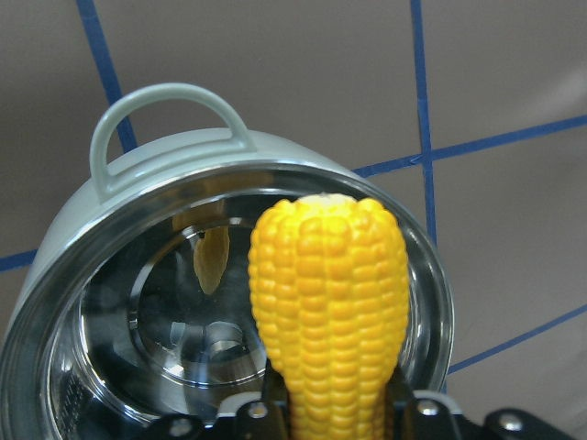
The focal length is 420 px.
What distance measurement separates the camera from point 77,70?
0.896 ft

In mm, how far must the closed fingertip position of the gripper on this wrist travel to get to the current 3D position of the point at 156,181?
105

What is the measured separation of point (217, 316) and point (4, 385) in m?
0.135

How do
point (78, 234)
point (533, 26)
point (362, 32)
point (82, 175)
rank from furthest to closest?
point (533, 26)
point (362, 32)
point (82, 175)
point (78, 234)

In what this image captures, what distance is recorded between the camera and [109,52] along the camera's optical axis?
0.909 feet

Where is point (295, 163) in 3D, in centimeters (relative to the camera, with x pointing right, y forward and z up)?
(-0.1, 19.2, 2.5)

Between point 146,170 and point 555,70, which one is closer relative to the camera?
point 146,170

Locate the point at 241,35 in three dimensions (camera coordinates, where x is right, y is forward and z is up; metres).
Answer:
(-0.040, 0.302, 0.131)

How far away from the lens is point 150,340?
0.286 m

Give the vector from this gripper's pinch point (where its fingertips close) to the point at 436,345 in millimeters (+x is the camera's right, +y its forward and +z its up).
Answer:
(74, 103, -20)

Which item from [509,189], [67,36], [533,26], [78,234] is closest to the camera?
[78,234]

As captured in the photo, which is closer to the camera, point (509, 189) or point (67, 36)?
point (67, 36)

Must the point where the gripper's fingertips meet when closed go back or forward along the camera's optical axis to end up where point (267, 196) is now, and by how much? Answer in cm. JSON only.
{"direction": "forward", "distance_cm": 4.7}

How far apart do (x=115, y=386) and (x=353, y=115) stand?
0.862 ft

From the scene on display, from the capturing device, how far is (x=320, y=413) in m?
0.126

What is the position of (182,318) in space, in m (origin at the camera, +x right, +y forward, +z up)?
(-0.078, 0.290, -0.068)

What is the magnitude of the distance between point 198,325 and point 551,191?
38.3 cm

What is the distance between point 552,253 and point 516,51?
0.226 meters

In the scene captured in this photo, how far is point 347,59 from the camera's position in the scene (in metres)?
0.333

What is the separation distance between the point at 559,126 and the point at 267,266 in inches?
16.72

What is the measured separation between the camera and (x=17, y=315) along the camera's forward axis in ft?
0.566

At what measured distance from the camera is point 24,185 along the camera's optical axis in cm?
28.0

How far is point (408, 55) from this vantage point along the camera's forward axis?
13.76 inches

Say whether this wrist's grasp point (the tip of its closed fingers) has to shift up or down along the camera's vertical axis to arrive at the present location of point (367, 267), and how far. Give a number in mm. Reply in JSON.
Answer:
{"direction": "up", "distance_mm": 46}

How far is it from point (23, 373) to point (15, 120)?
0.548 feet

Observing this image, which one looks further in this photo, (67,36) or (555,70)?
(555,70)

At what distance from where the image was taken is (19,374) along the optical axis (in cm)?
18.2
